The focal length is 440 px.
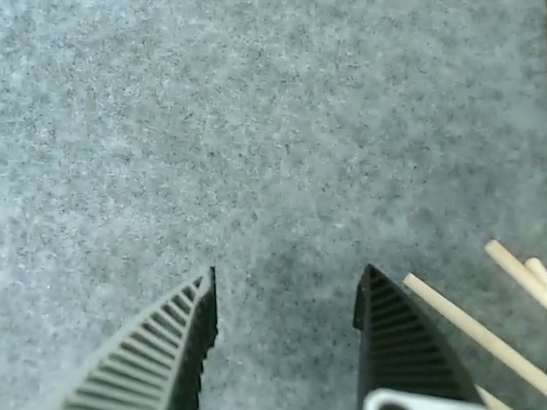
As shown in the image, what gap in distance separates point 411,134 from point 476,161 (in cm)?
2.6

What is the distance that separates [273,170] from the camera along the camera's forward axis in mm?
164

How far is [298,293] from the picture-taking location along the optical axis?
0.156 m

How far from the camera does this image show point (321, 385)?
5.94 inches

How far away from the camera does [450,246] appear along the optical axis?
0.160m

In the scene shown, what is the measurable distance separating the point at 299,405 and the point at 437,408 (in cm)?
8.4

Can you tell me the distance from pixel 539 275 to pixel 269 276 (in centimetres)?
9.5

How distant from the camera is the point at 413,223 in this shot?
0.161m

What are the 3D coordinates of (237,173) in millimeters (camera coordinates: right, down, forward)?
(-14, -12, 164)

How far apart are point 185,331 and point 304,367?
0.067 metres

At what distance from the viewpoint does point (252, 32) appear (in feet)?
0.589

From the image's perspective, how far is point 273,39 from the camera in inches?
7.04

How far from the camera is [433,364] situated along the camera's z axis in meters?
0.088

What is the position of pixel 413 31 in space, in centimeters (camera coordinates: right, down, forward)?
(5.6, -6.9, 17.8)

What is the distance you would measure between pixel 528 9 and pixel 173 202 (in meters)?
0.160

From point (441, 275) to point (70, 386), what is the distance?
126 millimetres

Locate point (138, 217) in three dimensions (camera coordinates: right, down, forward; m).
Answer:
(-0.050, 0.005, 0.163)

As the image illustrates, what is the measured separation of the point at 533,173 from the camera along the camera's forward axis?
0.544 ft
